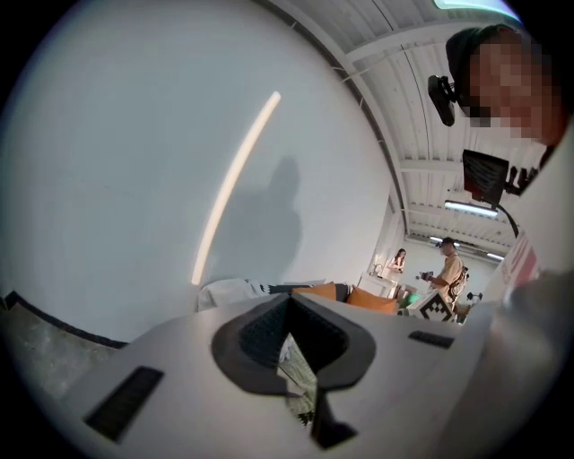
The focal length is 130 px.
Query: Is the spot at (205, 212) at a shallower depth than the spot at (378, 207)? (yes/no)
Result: Yes
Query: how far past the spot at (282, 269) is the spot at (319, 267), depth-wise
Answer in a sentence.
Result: Along the optical axis, the spot at (319, 267) is offset behind the spot at (282, 269) by 9.9 inches.
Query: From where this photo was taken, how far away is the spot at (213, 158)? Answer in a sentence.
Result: The range from the camera to the spot at (213, 158) is 20.1 inches.
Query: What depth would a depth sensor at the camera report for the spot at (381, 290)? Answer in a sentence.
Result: The camera sees the spot at (381, 290) at a depth of 62.2 inches.
